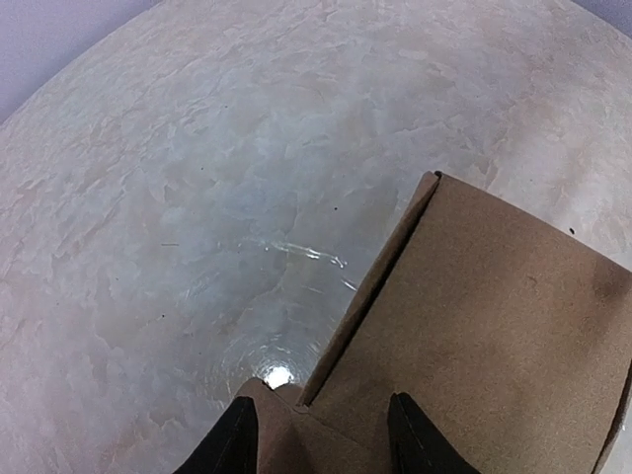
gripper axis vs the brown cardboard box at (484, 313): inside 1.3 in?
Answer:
No
